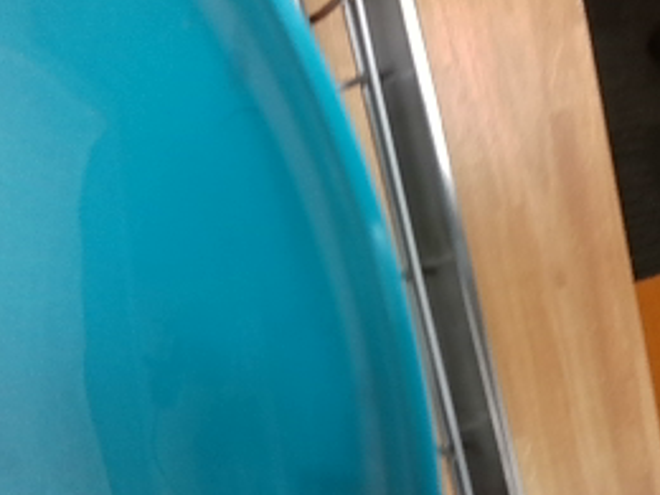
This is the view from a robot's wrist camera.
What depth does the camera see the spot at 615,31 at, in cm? 131.7 cm
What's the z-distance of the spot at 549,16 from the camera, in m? 0.446 m
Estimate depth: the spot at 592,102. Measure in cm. 45.7 cm
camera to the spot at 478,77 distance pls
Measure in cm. 43.4 cm
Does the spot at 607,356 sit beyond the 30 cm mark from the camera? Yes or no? yes
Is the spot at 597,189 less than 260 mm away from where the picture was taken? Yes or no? no
